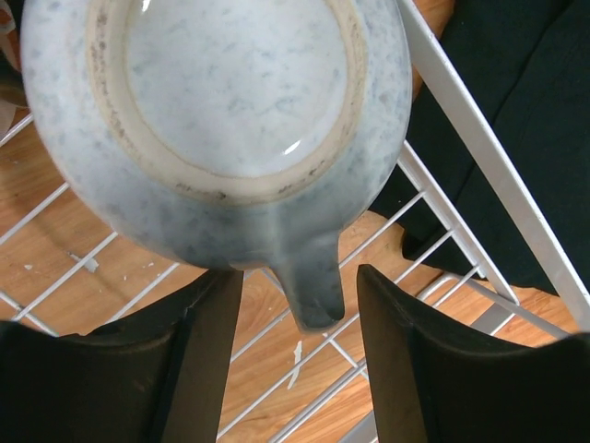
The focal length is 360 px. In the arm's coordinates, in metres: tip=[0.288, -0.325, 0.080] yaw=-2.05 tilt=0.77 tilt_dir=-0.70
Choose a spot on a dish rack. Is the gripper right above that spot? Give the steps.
Dish rack: at (433, 65)
Spot straight below the gripper: (298, 269)
Error right in the image ≈ 0.030 m
Error up in the image ≈ 0.071 m
Image right, in the arm's axes = (cos(yaw), sin(yaw)) = (cos(-2.05), sin(-2.05)) = (-0.461, -0.887)
Image up, in the arm's axes = (-sin(yaw), cos(yaw)) = (0.887, -0.461)
Move = error right × image right + error up × image up = 0.030 × (-0.461, -0.887) + 0.071 × (0.887, -0.461) = (0.049, -0.059) m
Target = tip + move = (0.288, -0.325) + (0.049, -0.059) = (0.337, -0.384) m
Length of the move = √(0.049² + (-0.059)²) = 0.077 m
Lined up (within 0.02 m)? 0.077 ≥ 0.02, so no
